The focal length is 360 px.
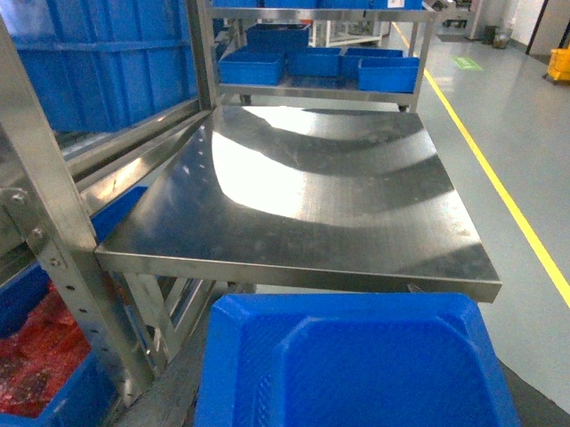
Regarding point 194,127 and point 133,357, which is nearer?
point 133,357

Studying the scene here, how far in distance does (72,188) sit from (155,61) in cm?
49.3

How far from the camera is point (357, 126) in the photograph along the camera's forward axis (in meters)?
0.89

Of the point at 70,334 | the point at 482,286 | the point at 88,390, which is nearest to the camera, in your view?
the point at 482,286

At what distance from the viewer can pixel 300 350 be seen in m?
0.06

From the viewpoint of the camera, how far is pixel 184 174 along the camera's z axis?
0.69 metres

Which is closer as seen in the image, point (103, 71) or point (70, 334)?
point (103, 71)

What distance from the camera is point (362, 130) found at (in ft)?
2.83

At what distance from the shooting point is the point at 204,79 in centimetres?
94.3

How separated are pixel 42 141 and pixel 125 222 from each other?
182mm

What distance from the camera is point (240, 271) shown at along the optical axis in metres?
0.48

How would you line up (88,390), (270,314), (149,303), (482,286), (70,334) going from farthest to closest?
(70,334) → (88,390) → (149,303) → (482,286) → (270,314)

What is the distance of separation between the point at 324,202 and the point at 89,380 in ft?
1.82

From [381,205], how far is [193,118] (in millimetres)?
557

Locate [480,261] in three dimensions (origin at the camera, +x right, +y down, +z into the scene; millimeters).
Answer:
(248, 52, 479)

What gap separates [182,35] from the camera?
929 millimetres

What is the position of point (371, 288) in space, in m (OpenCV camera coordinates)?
(0.102, 0.088, 0.476)

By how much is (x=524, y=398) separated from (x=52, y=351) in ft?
3.15

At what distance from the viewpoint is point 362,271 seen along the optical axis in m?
0.47

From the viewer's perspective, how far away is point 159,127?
789mm

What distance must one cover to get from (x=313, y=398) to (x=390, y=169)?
2.230 ft

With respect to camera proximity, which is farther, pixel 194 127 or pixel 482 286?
pixel 194 127

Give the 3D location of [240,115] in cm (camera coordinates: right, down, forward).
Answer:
(-14.1, -28.3, 94.8)
